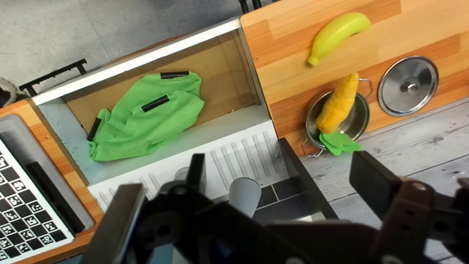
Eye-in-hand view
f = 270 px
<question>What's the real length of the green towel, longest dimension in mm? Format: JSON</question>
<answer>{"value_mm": 250}</answer>
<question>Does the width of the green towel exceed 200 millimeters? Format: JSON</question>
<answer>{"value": false}</answer>
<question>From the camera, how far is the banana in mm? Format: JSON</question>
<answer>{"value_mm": 351}</answer>
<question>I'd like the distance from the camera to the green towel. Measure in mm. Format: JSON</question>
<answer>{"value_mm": 483}</answer>
